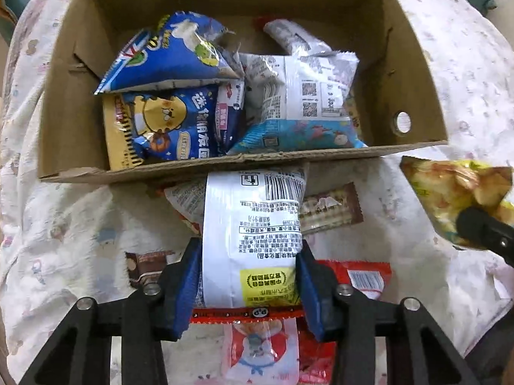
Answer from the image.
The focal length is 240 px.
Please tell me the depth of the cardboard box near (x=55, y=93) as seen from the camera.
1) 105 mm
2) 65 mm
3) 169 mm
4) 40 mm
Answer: 1
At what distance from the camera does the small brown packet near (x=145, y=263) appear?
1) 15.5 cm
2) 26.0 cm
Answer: 1
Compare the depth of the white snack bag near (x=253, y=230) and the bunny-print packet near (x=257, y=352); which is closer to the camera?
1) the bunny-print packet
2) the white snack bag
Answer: 2
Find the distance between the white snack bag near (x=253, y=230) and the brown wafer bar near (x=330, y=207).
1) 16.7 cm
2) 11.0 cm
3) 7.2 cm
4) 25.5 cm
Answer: 2
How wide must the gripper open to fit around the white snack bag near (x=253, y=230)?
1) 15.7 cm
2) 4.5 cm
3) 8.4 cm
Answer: 2
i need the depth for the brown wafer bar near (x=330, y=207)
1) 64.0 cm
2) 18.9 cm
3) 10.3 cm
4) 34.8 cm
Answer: 2
